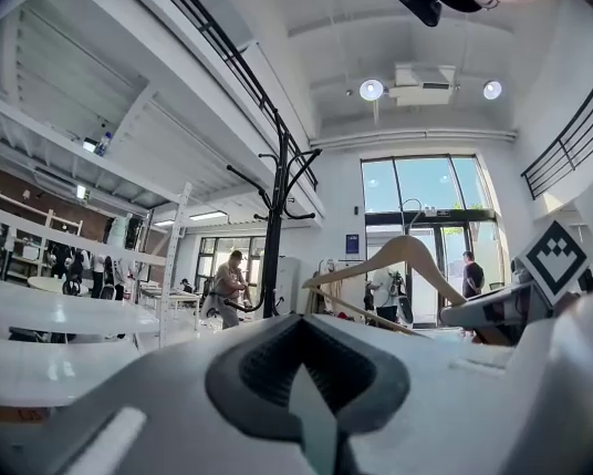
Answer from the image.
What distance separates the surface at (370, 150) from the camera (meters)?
approx. 3.8 m

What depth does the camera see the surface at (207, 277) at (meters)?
approx. 4.9 m

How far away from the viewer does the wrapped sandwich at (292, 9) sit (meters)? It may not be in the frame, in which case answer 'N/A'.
N/A

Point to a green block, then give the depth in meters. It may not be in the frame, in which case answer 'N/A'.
N/A

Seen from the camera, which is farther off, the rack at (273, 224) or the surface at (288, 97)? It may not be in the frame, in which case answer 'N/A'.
the surface at (288, 97)

